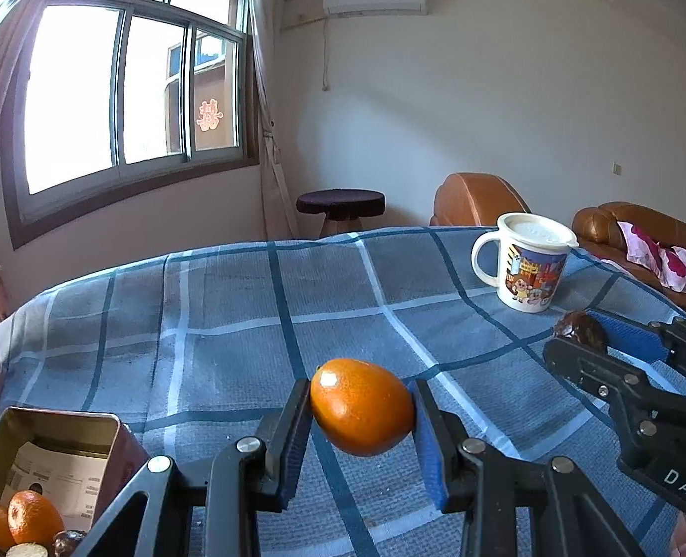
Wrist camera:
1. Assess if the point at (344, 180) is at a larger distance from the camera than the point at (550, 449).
yes
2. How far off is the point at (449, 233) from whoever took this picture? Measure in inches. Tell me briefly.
15.7 inches.
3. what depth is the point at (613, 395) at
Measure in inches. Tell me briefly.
3.0 inches from the camera.
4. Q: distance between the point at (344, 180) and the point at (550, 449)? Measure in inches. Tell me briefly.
98.3 inches
